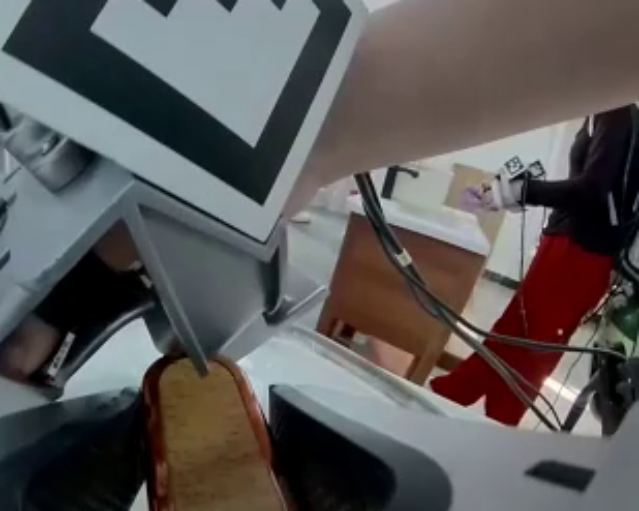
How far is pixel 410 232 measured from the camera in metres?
0.932

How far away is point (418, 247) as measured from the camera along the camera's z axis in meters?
0.937

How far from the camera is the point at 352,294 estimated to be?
107.2 centimetres

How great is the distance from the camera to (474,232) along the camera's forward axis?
0.997m
